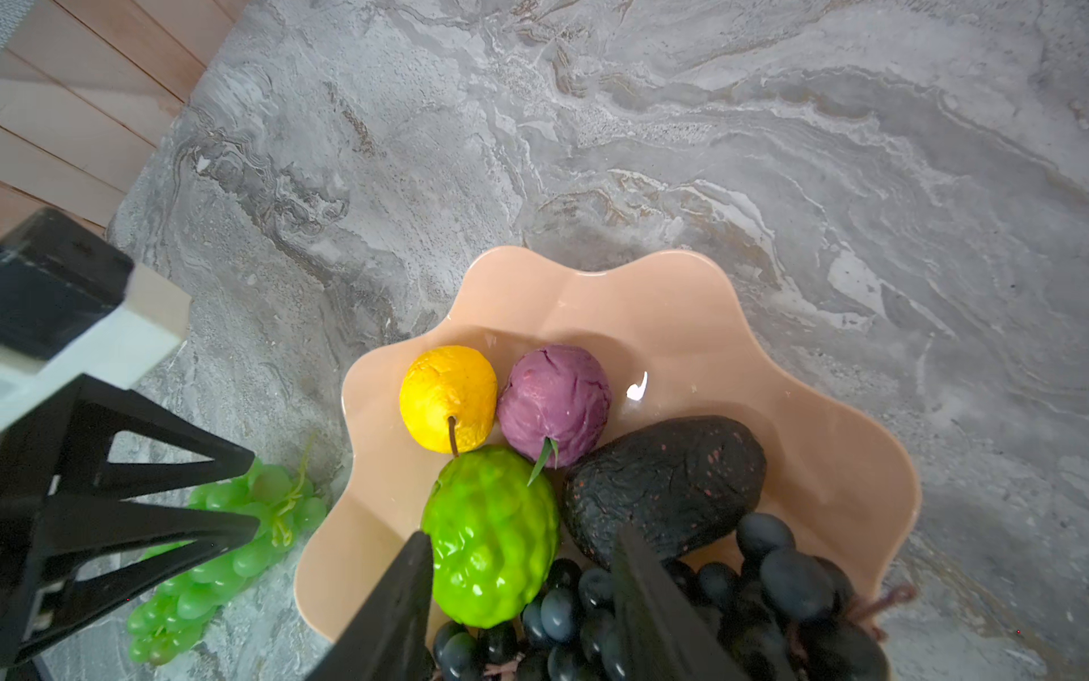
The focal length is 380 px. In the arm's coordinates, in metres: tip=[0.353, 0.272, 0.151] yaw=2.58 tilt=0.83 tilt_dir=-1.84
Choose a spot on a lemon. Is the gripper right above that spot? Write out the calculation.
Lemon: at (448, 394)
Where the gripper would land: (572, 514)
Error right in the picture ≈ -0.045 m
Error up in the picture ≈ 0.047 m
Picture right, in the arm's axes = (cos(yaw), sin(yaw)) = (cos(2.58), sin(2.58)) = (-0.846, 0.533)
Picture up, in the arm's axes = (-sin(yaw), cos(yaw)) = (-0.533, -0.846)
Move = error right · picture right + error up · picture up = -0.045 · (-0.846, 0.533) + 0.047 · (-0.533, -0.846) = (0.013, -0.064) m
Goal = tip + move = (0.353, 0.272) + (0.013, -0.064) = (0.366, 0.208) m
Length of the move = √(0.013² + (-0.064)²) = 0.065 m
Lined up (within 0.02 m)? 0.065 ≥ 0.02, so no
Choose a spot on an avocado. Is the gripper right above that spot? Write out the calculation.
Avocado: at (666, 477)
Where the gripper would land: (572, 514)
Error right in the picture ≈ 0.041 m
Error up in the picture ≈ 0.014 m
Picture right, in the arm's axes = (cos(yaw), sin(yaw)) = (cos(2.58), sin(2.58)) = (-0.846, 0.533)
Picture up, in the arm's axes = (-sin(yaw), cos(yaw)) = (-0.533, -0.846)
Move = error right · picture right + error up · picture up = 0.041 · (-0.846, 0.533) + 0.014 · (-0.533, -0.846) = (-0.042, 0.010) m
Goal = tip + move = (0.353, 0.272) + (-0.042, 0.010) = (0.311, 0.282) m
Length of the move = √((-0.042)² + 0.010²) = 0.043 m
Lined up (within 0.02 m)? 0.043 ≥ 0.02, so no
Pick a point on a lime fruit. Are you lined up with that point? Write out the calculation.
Lime fruit: at (490, 530)
Where the gripper would land: (572, 514)
Error right in the picture ≈ -0.029 m
Error up in the picture ≈ -0.004 m
Picture right, in the arm's axes = (cos(yaw), sin(yaw)) = (cos(2.58), sin(2.58)) = (-0.846, 0.533)
Picture up, in the arm's axes = (-sin(yaw), cos(yaw)) = (-0.533, -0.846)
Move = error right · picture right + error up · picture up = -0.029 · (-0.846, 0.533) + (-0.004) · (-0.533, -0.846) = (0.027, -0.012) m
Goal = tip + move = (0.353, 0.272) + (0.027, -0.012) = (0.380, 0.260) m
Length of the move = √(0.027² + (-0.012)²) = 0.030 m
Lined up (within 0.02 m)? 0.030 ≥ 0.02, so no
